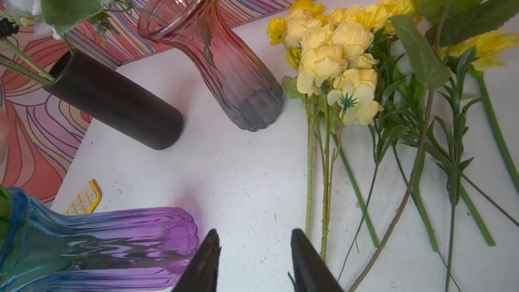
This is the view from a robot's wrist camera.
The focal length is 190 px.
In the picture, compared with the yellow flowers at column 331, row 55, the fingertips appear lower.
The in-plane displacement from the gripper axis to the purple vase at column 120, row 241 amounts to 15.8 cm left and 12.5 cm down.
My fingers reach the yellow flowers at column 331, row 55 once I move 9.2 cm right, 5.7 cm up and 18.6 cm forward.
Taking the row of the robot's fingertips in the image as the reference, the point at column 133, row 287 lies below it.
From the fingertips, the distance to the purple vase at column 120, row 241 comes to 21.9 cm.
